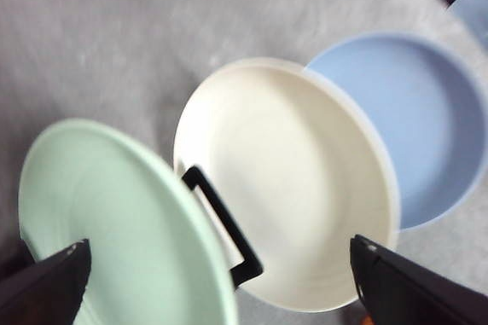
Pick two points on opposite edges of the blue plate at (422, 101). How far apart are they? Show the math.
Actual size: about 17.6 cm
Edge pixels: (368, 35), (462, 197)
Size in the image = sqrt((462 - 368)^2 + (197 - 35)^2) = 187 px
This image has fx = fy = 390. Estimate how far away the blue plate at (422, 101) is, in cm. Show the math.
Depth = focal length * actual size / size in the image = 390 * 17.6 / 187 = 36.7 cm
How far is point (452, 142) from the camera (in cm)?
36.6
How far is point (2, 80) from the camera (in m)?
0.379
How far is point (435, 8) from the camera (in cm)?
72.6
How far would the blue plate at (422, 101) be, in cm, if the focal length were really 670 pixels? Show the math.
Depth = focal length * actual size / size in the image = 670 * 17.6 / 187 = 63.1 cm
